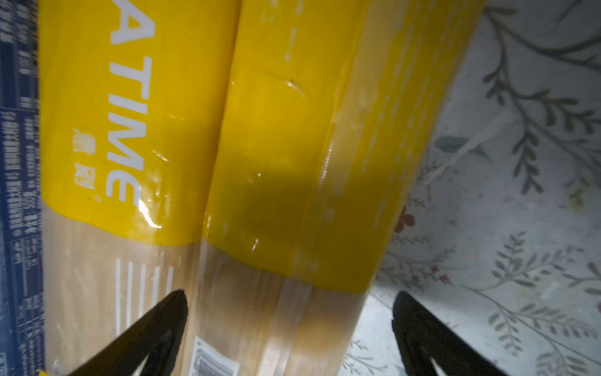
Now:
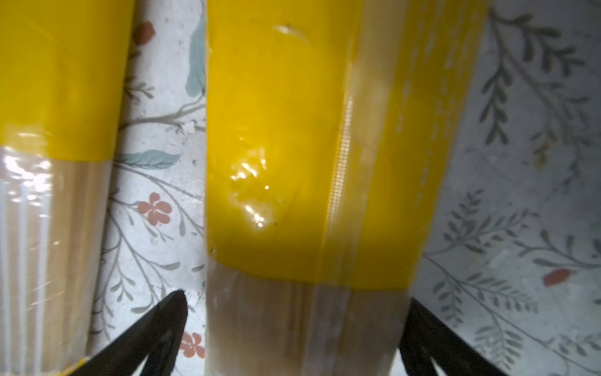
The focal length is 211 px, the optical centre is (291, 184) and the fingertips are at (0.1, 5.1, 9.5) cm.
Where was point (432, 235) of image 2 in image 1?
[480, 273]
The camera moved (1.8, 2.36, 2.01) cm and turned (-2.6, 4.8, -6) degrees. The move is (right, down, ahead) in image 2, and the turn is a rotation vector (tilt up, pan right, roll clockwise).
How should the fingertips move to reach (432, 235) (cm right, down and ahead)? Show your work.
Same point in image 1: (480, 273)
Lens distortion: small
With the camera's turn undone = (480, 273) rotated by (2.6, -4.8, 6) degrees = (439, 273)
Parallax in y = 273 − 235 = 38 px
Pixels from centre = 273 − 184 = 89 px
Depth = (focal length × move down − pixels from centre × move ahead) ÷ parallax = (211 × 2.36 − 89 × 2.01) ÷ 38 = (497.96 − 178.89) ÷ 38 = 319.07 ÷ 38 = 8.4 cm
Right of the camera = (x − centre x) × depth ÷ focal length = (432 − 291) × 8.4 ÷ 211 = 5.6 cm
Down from the camera = (y − centre y) × depth ÷ focal length = (235 − 184) × 8.4 ÷ 211 = 2.0 cm
From the fingertips = (right, down, depth) − fingertips = (5.6, 2.0, 8.4) − (0.1, 5.1, 9.5) = (5.5, -3.1, -1.1) cm
Between the fingers? no
